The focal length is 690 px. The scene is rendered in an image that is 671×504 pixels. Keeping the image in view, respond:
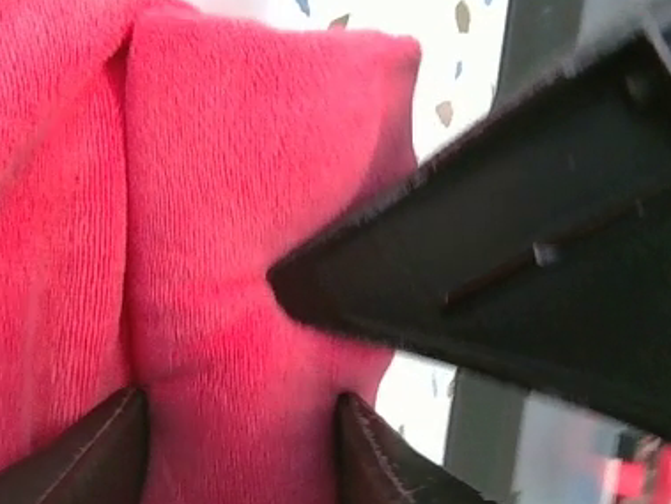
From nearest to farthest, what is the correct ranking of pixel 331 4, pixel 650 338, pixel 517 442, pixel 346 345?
1. pixel 650 338
2. pixel 346 345
3. pixel 331 4
4. pixel 517 442

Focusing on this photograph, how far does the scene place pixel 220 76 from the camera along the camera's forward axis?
0.413 feet

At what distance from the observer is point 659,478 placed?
92.9 cm

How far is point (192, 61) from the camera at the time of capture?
0.125m

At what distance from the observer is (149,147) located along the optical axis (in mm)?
126

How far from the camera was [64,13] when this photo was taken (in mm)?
114

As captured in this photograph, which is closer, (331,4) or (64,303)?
(64,303)

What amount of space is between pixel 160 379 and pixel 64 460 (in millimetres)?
35

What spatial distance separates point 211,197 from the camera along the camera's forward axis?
0.417 feet

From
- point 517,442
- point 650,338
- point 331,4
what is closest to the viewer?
point 650,338

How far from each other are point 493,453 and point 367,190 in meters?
0.281

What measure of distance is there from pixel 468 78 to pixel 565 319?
0.204 meters

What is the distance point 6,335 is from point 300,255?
54 mm

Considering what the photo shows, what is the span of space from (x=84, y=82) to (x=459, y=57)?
202mm

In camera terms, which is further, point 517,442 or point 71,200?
point 517,442

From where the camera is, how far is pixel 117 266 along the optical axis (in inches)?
4.97

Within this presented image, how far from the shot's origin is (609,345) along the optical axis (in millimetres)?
114

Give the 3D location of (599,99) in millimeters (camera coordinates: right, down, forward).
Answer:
(41, -23, 112)

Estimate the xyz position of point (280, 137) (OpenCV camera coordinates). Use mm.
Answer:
(-10, -21, 129)

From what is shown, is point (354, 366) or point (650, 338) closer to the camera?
point (650, 338)

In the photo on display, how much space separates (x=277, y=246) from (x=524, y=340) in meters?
0.048

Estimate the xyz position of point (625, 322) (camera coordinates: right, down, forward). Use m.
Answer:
(0.046, 0.011, 0.113)

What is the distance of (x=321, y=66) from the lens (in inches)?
5.14
